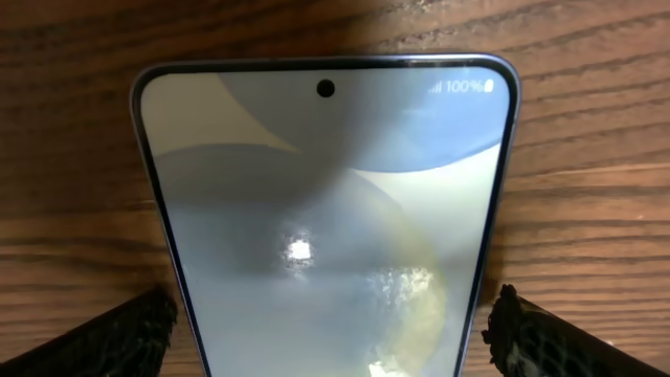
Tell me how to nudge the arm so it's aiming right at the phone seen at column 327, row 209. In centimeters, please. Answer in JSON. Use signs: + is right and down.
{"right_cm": -0.1, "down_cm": -3.3}
